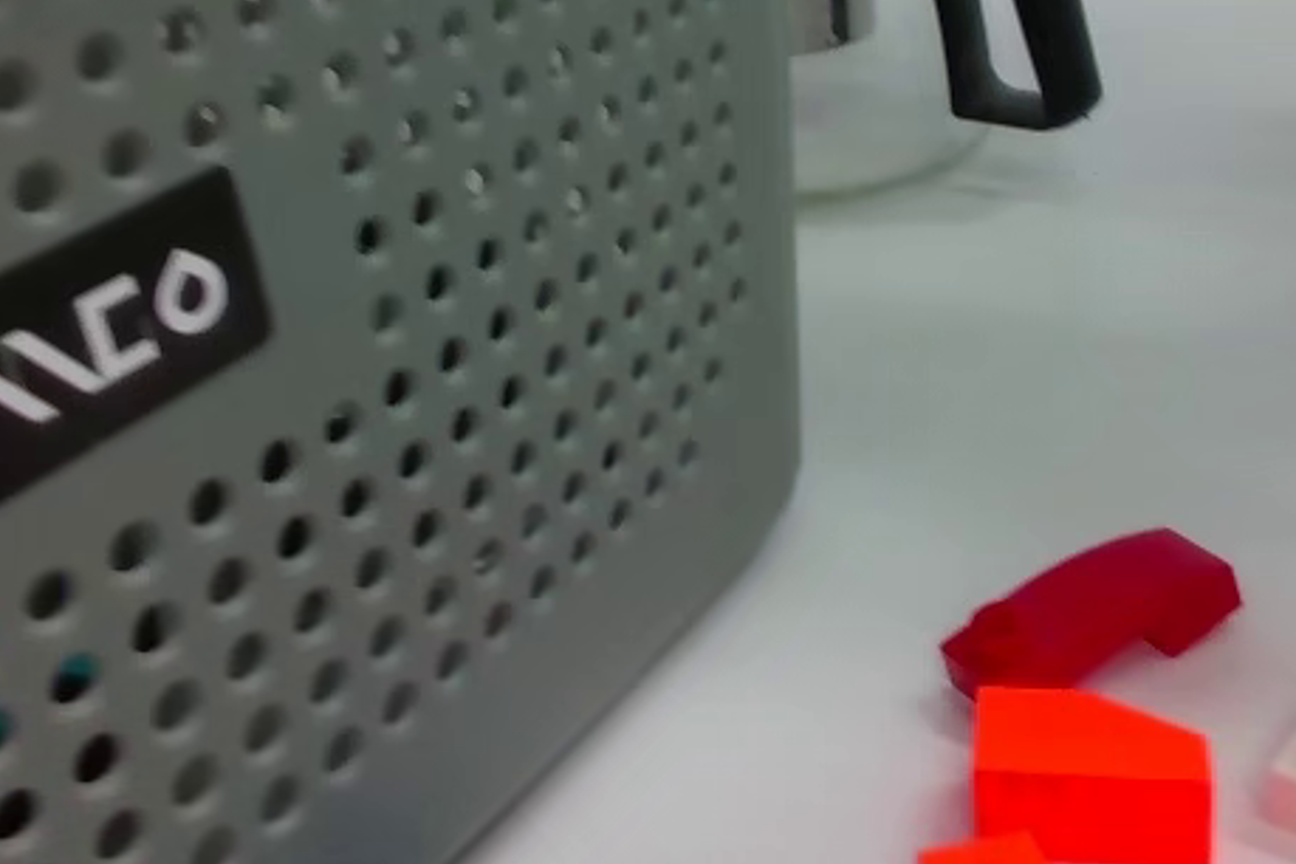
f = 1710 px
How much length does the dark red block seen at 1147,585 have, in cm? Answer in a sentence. It's about 5.1 cm long.
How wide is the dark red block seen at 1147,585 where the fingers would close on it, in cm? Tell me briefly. 1.8 cm or so.
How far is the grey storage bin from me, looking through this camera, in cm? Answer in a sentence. That's 20.0 cm.
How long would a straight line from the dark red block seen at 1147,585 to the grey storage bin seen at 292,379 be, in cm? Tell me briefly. approx 15.0 cm
